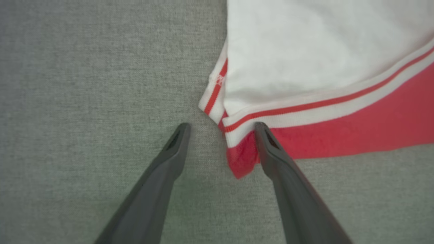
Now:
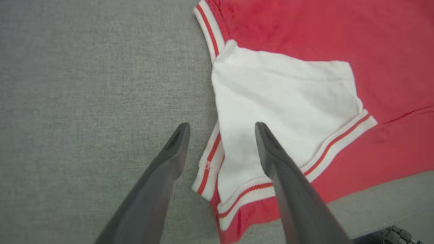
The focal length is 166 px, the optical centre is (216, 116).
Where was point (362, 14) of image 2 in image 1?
out of view
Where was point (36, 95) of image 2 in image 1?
[47, 139]
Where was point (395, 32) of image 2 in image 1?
out of view
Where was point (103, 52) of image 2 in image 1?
[120, 82]
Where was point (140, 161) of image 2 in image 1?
[172, 221]
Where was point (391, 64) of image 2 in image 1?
out of view
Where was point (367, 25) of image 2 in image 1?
out of view
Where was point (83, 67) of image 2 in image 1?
[97, 104]
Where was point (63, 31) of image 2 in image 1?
[66, 50]
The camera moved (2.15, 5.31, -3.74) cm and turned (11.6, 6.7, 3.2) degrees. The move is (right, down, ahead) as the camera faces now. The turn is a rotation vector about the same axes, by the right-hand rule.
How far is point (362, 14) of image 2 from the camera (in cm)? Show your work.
Match in image 1: out of view, so can't triangulate
Depth by eye ≈ 17.9 cm
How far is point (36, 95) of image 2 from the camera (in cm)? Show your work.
Match in image 1: (47, 139)
Lens distortion: too large to triangulate
Depth by eye ≈ 11.5 cm
